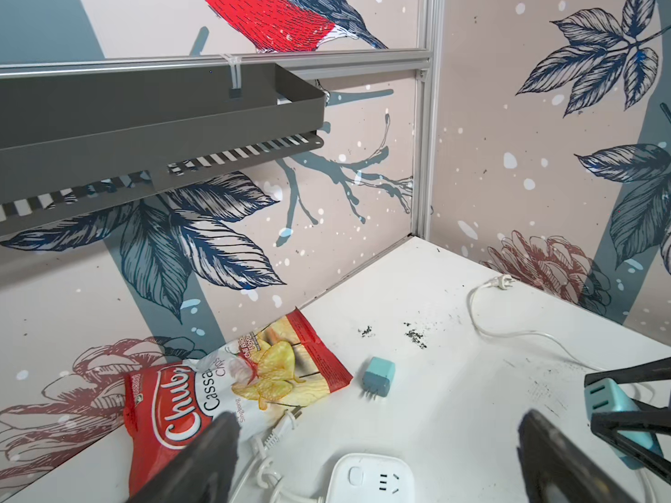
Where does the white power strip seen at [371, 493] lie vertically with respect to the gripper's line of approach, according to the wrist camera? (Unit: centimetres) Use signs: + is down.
29.5

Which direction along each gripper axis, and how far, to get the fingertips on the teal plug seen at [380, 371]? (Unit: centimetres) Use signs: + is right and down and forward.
1.0, 28.6, 28.5

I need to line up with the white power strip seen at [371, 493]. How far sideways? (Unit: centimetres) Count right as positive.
-0.4

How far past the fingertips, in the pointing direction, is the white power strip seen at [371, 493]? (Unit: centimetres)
13.1

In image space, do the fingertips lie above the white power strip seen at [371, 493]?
yes

